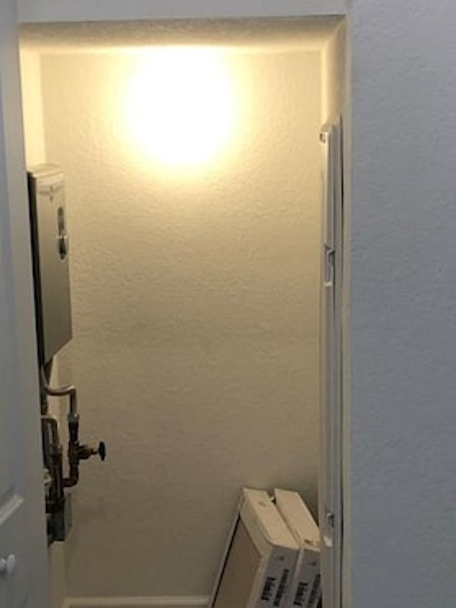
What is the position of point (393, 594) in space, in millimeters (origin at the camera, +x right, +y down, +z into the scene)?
(319, 561, 2090)

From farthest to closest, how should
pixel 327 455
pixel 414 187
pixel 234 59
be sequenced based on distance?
1. pixel 234 59
2. pixel 327 455
3. pixel 414 187

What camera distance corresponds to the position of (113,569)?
3.47 metres

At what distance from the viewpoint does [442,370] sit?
6.63ft

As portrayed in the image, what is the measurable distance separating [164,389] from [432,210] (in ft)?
5.14

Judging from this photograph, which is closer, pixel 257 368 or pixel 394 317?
pixel 394 317

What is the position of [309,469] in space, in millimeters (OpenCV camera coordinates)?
(256, 520, 3399)

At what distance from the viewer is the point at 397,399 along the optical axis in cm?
203

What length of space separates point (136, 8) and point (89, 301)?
4.62 feet

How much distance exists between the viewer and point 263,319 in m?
3.33

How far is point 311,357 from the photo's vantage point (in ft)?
11.0

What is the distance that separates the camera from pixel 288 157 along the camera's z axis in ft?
10.7

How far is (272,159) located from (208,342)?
1.92ft

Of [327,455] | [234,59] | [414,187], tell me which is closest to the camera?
[414,187]

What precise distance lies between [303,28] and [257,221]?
108cm

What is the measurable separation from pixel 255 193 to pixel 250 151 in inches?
4.9

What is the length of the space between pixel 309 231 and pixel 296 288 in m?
0.18

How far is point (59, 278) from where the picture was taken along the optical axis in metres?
2.79

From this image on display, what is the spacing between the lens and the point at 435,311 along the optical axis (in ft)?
6.59

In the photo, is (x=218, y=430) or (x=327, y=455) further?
(x=218, y=430)

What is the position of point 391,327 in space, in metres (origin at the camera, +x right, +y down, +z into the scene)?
(0.30, 0.04, 2.01)

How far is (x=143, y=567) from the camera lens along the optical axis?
3.47 meters

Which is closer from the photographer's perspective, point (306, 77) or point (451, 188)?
point (451, 188)
